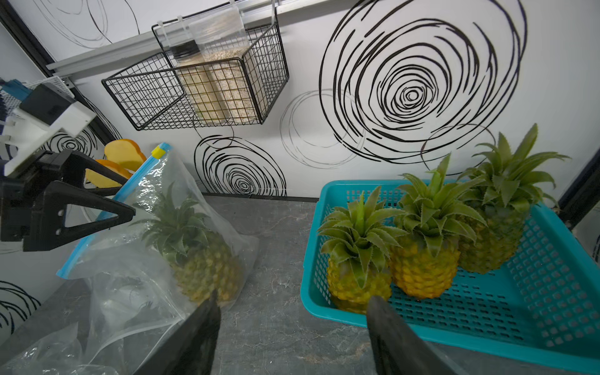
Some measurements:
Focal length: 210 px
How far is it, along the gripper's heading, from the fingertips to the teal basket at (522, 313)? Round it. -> 14 cm or so.
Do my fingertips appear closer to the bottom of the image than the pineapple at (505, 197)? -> Yes.
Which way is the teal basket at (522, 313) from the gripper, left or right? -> I'd say right.
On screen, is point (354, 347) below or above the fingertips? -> In the picture, point (354, 347) is below the fingertips.
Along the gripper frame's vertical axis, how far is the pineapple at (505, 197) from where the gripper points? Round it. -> It's 4 cm down in the gripper's frame.
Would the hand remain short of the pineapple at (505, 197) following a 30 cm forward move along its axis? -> no
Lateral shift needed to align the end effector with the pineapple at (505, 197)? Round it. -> 26 cm to the right, more or less.
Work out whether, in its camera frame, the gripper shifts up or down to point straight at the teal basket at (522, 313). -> The answer is down.
